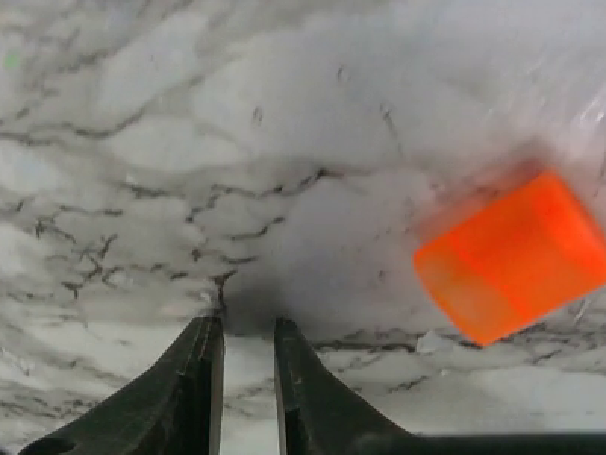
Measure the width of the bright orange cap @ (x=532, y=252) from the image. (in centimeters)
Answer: Approx. 3.3 centimeters.
